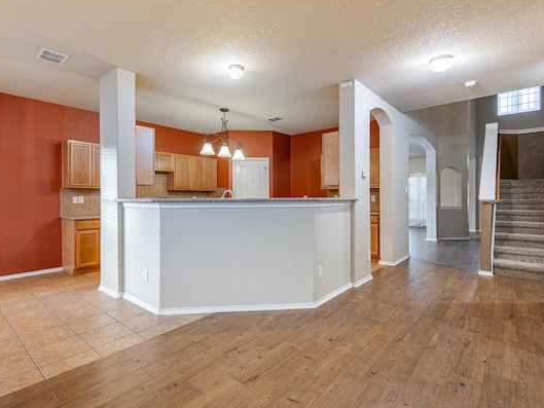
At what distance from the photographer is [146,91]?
428 cm

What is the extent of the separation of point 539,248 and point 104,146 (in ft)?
20.7

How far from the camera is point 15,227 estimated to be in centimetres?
431

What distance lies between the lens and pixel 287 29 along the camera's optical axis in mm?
2752

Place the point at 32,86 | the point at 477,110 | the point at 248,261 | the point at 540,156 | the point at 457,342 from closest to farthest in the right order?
the point at 457,342 < the point at 248,261 < the point at 32,86 < the point at 540,156 < the point at 477,110

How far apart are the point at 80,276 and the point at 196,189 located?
291 centimetres

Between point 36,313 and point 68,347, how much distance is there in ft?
3.46

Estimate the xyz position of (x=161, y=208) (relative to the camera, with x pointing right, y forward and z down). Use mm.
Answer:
(-1096, 2924, 44)

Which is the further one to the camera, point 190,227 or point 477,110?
point 477,110

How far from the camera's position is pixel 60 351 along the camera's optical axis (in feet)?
7.26

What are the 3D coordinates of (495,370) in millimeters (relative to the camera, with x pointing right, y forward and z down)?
(1490, 2089, 1121)

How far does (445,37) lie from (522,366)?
2.82 m

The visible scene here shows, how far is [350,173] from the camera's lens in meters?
4.06

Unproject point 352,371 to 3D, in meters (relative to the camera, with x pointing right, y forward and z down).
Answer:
(0.53, 2.04, 1.13)

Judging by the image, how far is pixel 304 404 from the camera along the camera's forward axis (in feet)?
5.59

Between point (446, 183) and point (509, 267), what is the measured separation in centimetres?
495

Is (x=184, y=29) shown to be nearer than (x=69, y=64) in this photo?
Yes

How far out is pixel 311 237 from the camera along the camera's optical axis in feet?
10.4

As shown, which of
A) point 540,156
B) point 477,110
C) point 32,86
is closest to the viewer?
point 32,86

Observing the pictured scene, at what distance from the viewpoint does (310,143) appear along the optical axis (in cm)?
732

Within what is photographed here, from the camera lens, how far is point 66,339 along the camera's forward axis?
241 cm

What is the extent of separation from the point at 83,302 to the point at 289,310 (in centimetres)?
233

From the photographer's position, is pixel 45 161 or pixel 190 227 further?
pixel 45 161
